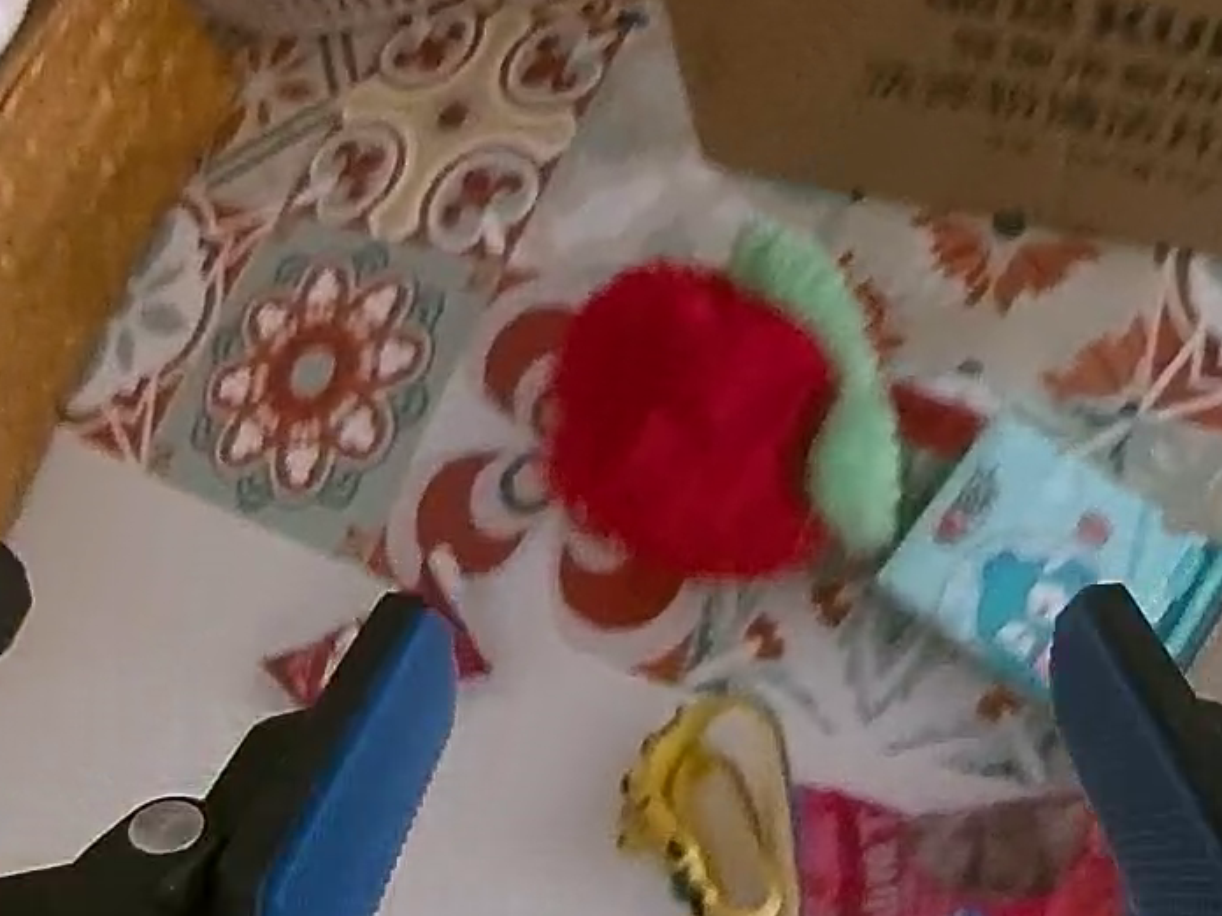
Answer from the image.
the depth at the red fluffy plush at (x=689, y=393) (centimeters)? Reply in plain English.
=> Estimated at 21 centimeters.
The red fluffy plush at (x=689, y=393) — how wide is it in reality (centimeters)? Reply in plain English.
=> Around 6 centimeters across.
